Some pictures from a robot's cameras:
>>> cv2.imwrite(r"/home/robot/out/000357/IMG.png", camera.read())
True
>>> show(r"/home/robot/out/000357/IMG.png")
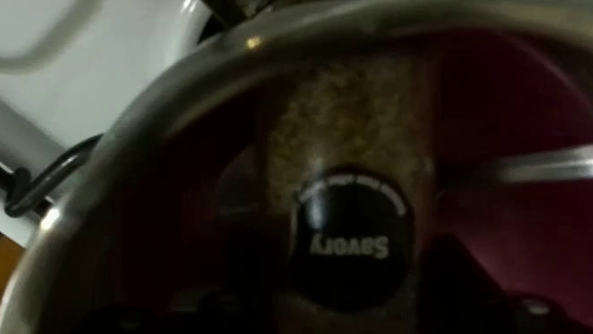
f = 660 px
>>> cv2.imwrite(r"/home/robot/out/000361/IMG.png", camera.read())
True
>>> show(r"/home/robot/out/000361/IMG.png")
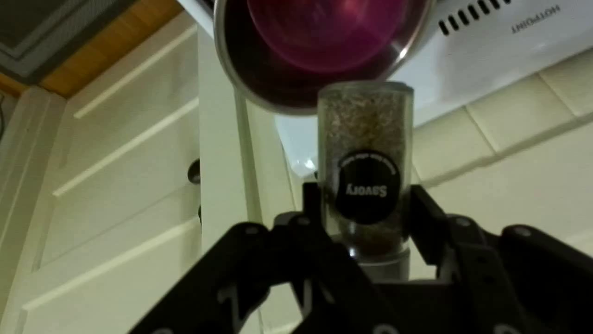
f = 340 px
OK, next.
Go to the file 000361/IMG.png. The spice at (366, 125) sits 0.136 metres from the camera.
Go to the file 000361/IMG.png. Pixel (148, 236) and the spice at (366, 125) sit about 0.769 metres from each other.
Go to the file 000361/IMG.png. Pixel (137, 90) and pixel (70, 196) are 0.398 metres apart.
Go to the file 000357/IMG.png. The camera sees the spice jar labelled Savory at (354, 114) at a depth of 0.134 metres.
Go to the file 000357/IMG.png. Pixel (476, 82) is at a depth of 0.148 metres.
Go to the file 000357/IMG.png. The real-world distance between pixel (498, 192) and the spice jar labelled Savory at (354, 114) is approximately 0.056 metres.
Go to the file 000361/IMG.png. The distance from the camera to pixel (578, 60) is 0.362 metres.
